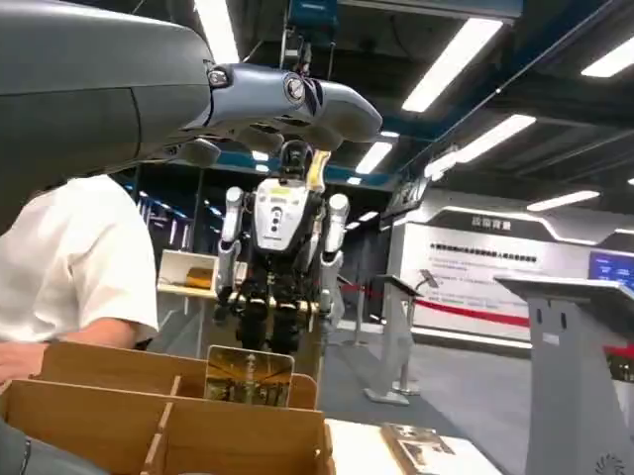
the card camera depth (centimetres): 26.2
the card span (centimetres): 5.3
